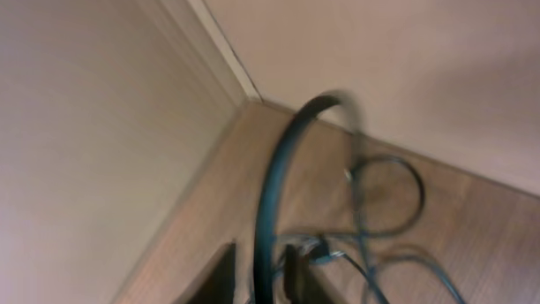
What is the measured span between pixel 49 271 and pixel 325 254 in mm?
362

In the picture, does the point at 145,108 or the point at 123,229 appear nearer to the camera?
the point at 145,108

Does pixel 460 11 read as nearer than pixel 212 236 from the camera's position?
Yes

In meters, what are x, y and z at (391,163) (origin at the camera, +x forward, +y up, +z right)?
(0.420, -0.017, 0.176)

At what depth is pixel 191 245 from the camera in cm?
46.6

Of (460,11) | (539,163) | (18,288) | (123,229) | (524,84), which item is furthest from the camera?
(123,229)

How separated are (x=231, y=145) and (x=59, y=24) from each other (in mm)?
306

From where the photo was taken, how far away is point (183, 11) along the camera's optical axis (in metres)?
0.36

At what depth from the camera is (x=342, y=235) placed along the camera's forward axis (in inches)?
15.78

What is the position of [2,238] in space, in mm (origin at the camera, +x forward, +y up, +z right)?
(301, -93, -291)

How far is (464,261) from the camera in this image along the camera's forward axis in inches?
13.63

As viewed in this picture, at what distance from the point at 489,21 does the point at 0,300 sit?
21.28 inches

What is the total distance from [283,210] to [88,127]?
28.6 centimetres

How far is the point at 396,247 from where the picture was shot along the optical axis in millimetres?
375

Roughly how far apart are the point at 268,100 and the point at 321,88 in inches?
5.77

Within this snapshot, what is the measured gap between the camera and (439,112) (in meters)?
0.30

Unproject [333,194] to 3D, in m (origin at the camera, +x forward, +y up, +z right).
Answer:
(0.428, -0.064, 0.095)

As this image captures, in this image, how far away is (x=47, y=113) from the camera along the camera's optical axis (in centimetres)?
29.1

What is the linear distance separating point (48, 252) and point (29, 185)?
0.10 m

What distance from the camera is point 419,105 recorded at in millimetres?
308

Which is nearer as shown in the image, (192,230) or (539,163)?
(539,163)

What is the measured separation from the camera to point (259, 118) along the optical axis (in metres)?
0.53

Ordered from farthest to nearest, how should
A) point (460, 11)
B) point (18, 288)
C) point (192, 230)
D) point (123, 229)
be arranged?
point (192, 230)
point (123, 229)
point (18, 288)
point (460, 11)
